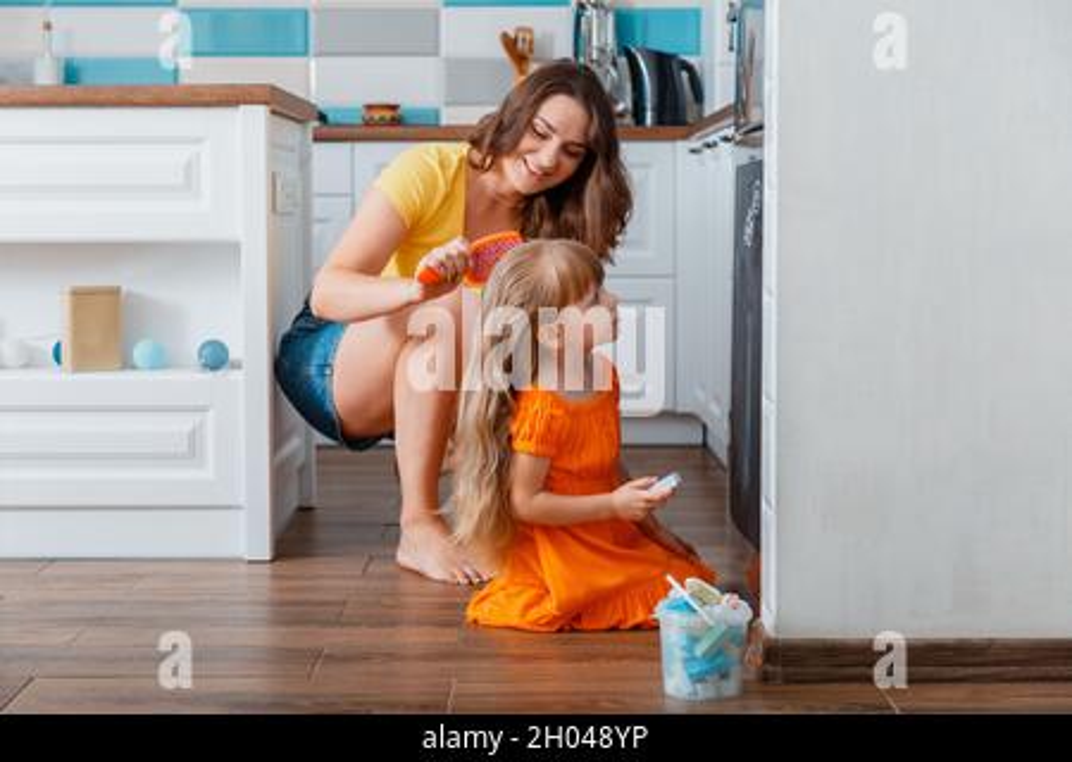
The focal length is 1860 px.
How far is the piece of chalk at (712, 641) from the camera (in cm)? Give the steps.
Endpoints: (720, 623), (702, 656)
Real span ≈ 4.5 cm
Apparent span = √((720 − 702)² + (656 − 623)²) = 38 px
Distance = focal length × real span ÷ apparent span = 1860 × 4.5 ÷ 38 = 220.3 cm
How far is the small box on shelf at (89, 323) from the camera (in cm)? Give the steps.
Endpoints: (92, 285), (92, 371)
Real span ≈ 14.6 cm
Apparent span = 371 − 285 = 86 px
Distance = focal length × real span ÷ apparent span = 1860 × 14.6 ÷ 86 = 315.8 cm
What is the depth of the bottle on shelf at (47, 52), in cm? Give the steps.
Endpoints: (48, 17), (48, 85)
Real span ≈ 18.5 cm
Apparent span = 85 − 17 = 68 px
Distance = focal length × real span ÷ apparent span = 1860 × 18.5 ÷ 68 = 506.0 cm
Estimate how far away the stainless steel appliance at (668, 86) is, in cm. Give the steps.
Endpoints: (630, 86), (702, 86)
Real span ≈ 19.1 cm
Apparent span = 702 − 630 = 72 px
Distance = focal length × real span ÷ apparent span = 1860 × 19.1 ÷ 72 = 493.4 cm
